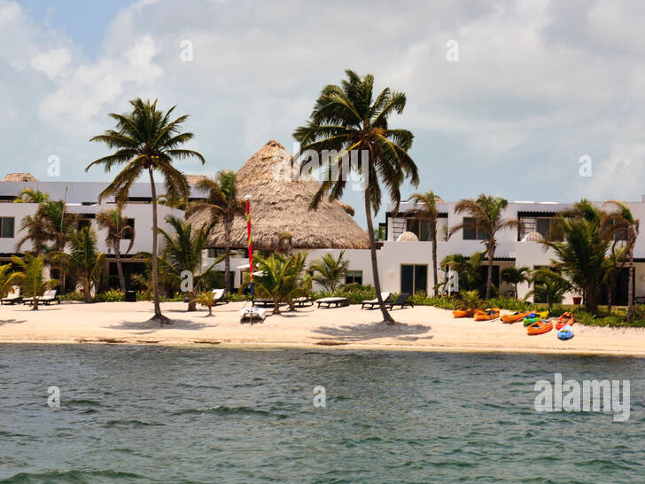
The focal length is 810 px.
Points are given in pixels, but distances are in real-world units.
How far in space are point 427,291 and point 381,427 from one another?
89.9 ft

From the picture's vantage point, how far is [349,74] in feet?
112

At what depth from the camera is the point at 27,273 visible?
38.3 meters

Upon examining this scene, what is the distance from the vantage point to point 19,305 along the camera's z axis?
4198 cm

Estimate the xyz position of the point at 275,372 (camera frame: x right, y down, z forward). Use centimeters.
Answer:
(-148, 415, 2611)

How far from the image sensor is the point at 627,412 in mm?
20745

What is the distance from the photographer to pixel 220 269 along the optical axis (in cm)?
4872

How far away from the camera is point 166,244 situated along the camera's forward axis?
47120 mm

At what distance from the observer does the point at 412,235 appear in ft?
157

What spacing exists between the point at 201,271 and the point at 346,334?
15.7 meters

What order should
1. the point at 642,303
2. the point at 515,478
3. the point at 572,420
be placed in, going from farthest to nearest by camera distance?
the point at 642,303
the point at 572,420
the point at 515,478

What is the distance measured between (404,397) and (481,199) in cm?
2209

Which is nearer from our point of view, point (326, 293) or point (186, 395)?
point (186, 395)

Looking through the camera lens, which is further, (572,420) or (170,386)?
(170,386)

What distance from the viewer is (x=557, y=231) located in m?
41.9

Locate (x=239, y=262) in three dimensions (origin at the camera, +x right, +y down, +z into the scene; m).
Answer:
(-5.01, 1.24, 49.30)

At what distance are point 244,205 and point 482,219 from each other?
1430 centimetres

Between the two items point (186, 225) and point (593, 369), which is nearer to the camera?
point (593, 369)

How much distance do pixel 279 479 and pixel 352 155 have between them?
2106 centimetres

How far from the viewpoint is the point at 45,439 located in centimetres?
1760

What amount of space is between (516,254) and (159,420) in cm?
2853

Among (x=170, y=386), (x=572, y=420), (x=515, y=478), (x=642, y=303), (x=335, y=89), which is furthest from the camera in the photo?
(x=642, y=303)

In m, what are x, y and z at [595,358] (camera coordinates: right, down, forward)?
(9.60, 4.08, 28.78)
